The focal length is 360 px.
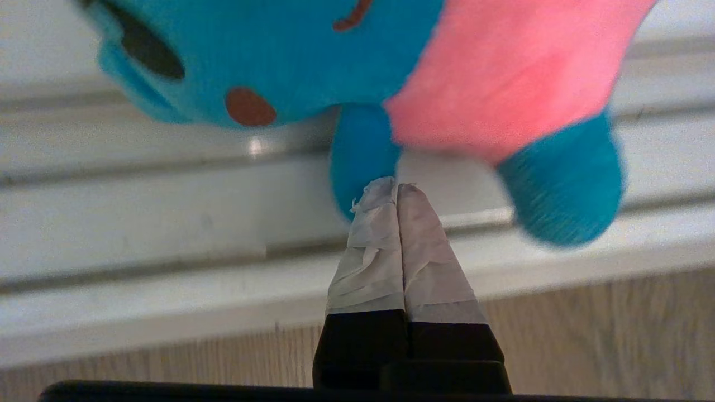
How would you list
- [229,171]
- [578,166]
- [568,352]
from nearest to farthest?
[578,166] → [229,171] → [568,352]

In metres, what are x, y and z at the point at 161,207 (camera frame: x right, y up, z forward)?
(-0.072, -0.001, 0.135)

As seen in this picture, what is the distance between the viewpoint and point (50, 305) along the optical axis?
0.136 meters

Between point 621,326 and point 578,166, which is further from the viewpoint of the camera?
point 621,326

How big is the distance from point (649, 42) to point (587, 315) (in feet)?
0.488

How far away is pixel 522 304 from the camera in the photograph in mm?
209

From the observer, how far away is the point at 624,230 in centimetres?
15.6

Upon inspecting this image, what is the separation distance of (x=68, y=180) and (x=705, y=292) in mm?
343

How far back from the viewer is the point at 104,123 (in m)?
0.132

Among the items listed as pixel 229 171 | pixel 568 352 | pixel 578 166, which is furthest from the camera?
pixel 568 352

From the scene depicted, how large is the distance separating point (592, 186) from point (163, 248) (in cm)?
14.7

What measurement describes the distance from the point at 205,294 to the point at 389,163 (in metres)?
0.088

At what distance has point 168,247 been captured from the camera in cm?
13.8

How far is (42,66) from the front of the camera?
0.128 metres

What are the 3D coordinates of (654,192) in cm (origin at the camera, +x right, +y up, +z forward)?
(13.0, 0.5, 15.6)

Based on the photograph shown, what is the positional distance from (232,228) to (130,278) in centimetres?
4.4

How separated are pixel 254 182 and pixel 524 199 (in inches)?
3.80

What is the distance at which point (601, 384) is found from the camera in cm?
21.4

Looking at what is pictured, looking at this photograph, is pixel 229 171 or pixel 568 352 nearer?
pixel 229 171

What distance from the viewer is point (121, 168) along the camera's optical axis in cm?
13.6

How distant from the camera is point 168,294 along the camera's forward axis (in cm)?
14.2

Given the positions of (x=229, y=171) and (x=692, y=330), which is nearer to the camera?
(x=229, y=171)

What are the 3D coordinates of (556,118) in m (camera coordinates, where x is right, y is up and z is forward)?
(0.060, 0.026, 0.109)
